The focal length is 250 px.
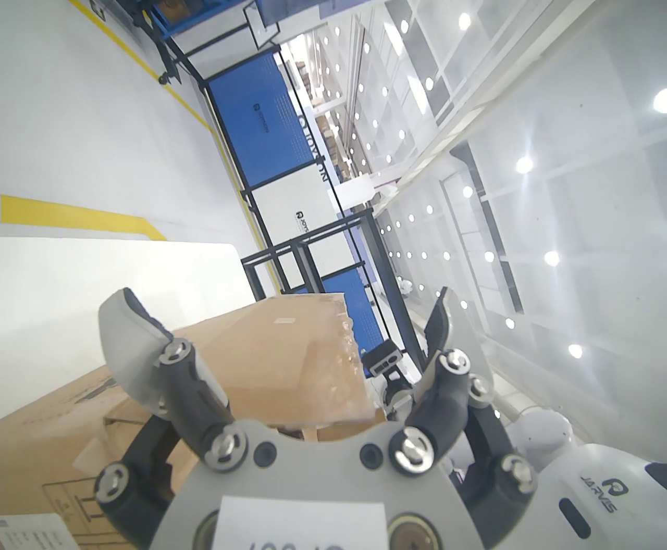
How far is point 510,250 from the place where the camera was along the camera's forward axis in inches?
163.63

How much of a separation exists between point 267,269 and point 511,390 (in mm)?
5130

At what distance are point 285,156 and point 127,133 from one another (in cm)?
194.5

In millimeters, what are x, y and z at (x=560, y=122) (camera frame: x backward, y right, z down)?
(-2889, 3091, -2001)

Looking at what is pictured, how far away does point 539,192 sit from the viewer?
346.6 cm

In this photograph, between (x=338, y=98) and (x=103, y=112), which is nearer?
(x=103, y=112)

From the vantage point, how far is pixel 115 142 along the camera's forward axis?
129.3 centimetres

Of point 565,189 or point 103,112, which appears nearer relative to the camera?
point 103,112

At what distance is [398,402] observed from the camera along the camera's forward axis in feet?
1.377

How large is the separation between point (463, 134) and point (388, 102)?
1489 millimetres

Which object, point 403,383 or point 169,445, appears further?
point 403,383

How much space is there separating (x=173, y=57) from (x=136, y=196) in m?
2.143

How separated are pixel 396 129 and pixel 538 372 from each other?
5.237 meters

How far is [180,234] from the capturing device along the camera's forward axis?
1629 mm

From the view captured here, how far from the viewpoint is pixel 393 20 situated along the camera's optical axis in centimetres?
358.6

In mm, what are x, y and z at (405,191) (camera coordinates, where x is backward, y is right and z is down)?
(-5715, 2016, -2040)

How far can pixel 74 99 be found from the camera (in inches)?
42.35

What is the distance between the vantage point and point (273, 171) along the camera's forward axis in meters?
3.127

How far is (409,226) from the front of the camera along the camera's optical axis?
6.088 meters

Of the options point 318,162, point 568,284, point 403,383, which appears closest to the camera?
point 403,383

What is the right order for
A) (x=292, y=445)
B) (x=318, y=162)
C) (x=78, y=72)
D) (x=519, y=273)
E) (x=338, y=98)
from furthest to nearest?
(x=338, y=98), (x=519, y=273), (x=318, y=162), (x=78, y=72), (x=292, y=445)

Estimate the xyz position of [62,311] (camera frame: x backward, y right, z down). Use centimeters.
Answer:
(-24.2, -26.6, 3.3)

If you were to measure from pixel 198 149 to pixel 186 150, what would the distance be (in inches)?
10.59
